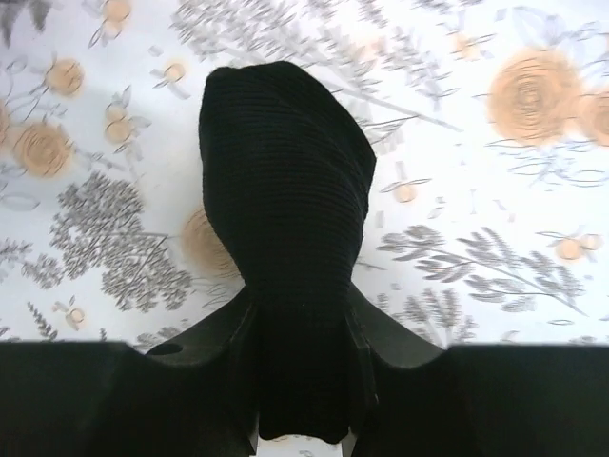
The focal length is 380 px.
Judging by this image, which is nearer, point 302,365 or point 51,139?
point 302,365

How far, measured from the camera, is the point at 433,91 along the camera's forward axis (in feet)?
0.606

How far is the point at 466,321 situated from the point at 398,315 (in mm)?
36

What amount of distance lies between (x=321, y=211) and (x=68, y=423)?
85mm

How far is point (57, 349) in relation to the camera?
3.5 cm

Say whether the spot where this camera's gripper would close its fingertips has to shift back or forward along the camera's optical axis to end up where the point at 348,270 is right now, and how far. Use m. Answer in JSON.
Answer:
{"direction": "back", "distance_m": 0.038}

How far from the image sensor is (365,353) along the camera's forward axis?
0.072m

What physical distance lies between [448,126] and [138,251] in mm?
173

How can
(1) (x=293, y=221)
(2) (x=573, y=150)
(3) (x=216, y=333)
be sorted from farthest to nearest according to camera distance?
(2) (x=573, y=150), (1) (x=293, y=221), (3) (x=216, y=333)

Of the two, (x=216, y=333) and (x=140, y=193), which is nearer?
(x=216, y=333)

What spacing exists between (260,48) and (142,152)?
8.1cm

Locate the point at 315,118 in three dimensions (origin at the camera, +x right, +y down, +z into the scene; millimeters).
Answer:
(3, -36, 118)

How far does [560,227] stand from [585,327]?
0.180 feet

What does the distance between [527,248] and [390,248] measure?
0.070 m

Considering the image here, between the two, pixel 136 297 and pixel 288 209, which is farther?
pixel 136 297

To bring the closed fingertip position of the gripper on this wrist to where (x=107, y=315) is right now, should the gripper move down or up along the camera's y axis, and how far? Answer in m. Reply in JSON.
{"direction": "down", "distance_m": 0.026}

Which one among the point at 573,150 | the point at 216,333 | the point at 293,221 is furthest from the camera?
the point at 573,150

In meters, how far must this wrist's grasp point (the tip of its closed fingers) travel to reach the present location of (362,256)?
0.054

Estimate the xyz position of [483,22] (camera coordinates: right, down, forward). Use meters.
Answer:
(0.088, -0.103, 0.181)

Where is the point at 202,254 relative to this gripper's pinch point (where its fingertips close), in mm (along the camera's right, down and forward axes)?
(-53, -8, 48)

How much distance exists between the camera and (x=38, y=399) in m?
0.032

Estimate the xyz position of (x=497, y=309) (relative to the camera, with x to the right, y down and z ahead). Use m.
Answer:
(0.100, 0.040, 0.193)

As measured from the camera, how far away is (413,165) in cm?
18.8

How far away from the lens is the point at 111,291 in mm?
201

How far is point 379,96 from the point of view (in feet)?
0.610

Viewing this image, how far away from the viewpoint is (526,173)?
18.6 cm

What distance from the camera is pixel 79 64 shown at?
0.190m
